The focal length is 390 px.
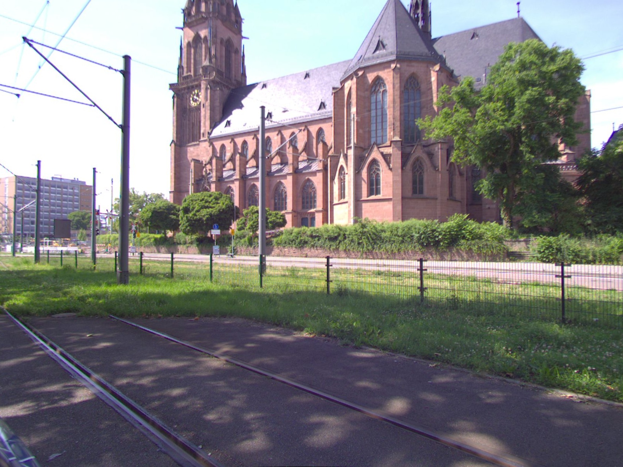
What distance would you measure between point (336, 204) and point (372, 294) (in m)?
34.5

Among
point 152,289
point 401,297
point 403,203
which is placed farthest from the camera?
point 403,203

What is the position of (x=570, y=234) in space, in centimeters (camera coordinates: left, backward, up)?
(-2000, -3050, -7)

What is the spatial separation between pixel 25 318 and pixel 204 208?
41949 millimetres

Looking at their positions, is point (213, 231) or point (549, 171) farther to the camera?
point (213, 231)

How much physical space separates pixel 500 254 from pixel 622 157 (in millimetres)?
11091

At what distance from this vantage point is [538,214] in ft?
99.6

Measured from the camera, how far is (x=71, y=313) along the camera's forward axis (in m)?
8.36

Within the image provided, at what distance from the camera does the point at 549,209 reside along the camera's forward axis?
3127 cm

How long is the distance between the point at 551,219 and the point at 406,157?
15.3 m

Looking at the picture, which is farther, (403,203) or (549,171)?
(403,203)

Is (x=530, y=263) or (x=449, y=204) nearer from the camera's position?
(x=530, y=263)

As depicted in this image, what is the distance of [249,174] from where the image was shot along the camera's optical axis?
214ft

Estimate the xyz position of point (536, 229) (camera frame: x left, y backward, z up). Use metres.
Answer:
(-18.80, -32.85, 0.37)

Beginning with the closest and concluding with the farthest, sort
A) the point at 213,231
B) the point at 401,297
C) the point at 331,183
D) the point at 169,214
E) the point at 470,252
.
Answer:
the point at 401,297 → the point at 470,252 → the point at 213,231 → the point at 331,183 → the point at 169,214

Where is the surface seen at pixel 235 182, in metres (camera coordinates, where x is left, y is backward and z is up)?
(12.32, -62.41, 8.03)

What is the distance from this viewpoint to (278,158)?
64.1 metres

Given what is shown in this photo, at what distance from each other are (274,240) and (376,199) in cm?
1173

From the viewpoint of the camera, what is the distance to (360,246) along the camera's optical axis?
35001 millimetres

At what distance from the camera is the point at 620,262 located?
81.9 ft

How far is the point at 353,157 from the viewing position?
37.4 m

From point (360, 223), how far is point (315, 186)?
22.6m

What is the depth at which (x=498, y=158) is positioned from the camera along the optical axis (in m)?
31.1
